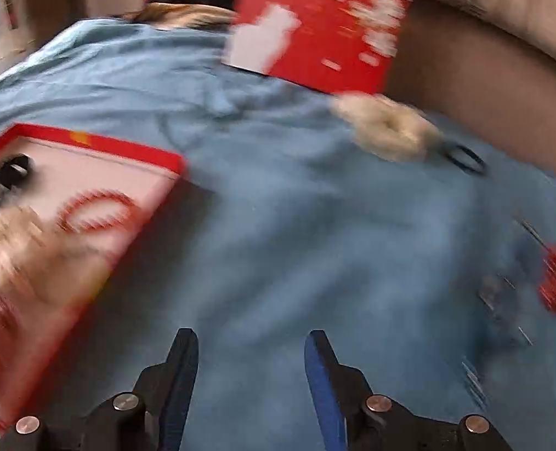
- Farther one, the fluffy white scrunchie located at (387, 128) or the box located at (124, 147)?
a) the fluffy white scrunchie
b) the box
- a
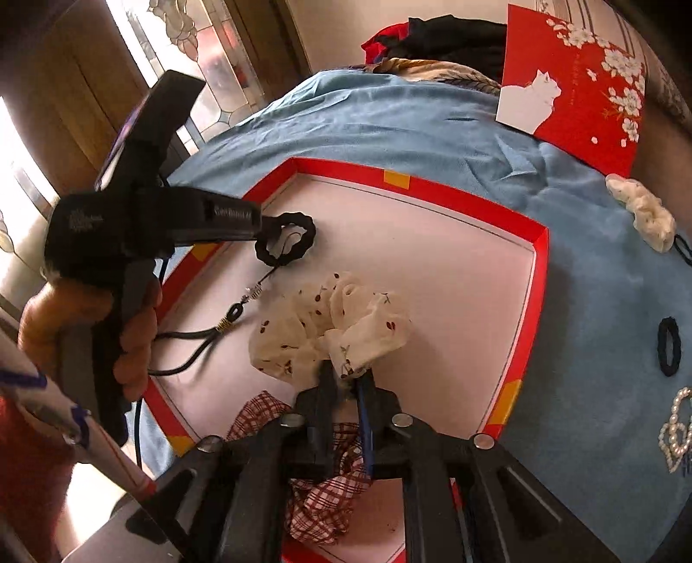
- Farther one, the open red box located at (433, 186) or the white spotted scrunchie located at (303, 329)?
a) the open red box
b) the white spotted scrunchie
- a
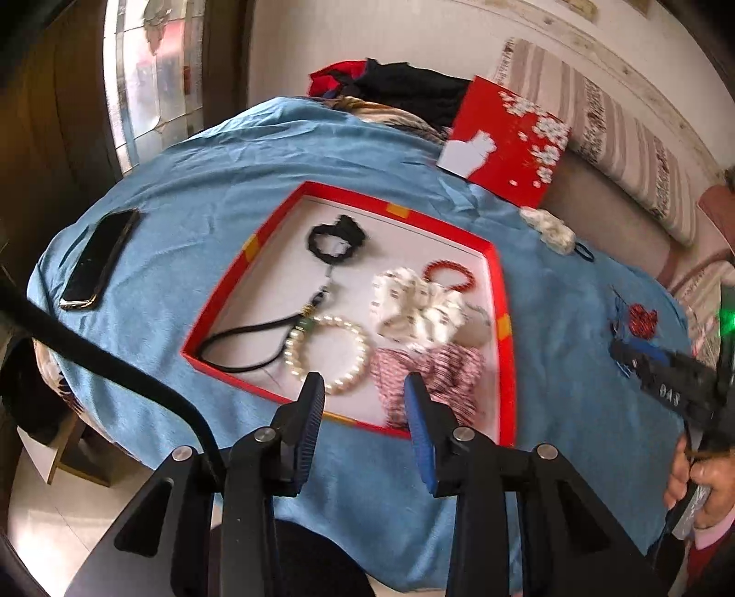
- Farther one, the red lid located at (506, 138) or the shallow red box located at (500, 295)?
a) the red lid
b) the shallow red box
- a
